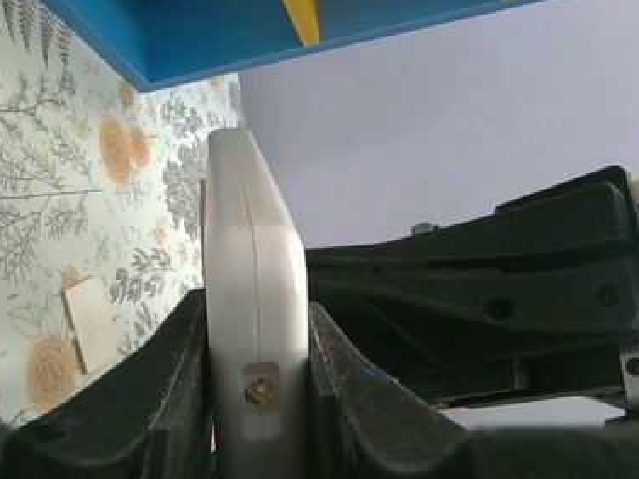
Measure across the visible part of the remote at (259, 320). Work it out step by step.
Physical size ≈ 1.7 cm
Edge pixels: (208, 320), (306, 320)
Size in pixels = 306 − 208 = 98 px
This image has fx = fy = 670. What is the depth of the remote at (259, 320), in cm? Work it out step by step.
Depth = focal length × physical size ÷ size in pixels = 670 × 1.7 ÷ 98 = 11.6 cm
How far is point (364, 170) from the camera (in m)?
0.826
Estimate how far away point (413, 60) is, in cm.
80.7
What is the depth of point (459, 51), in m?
0.794
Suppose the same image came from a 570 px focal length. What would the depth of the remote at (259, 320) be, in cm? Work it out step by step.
Depth = focal length × physical size ÷ size in pixels = 570 × 1.7 ÷ 98 = 9.9 cm
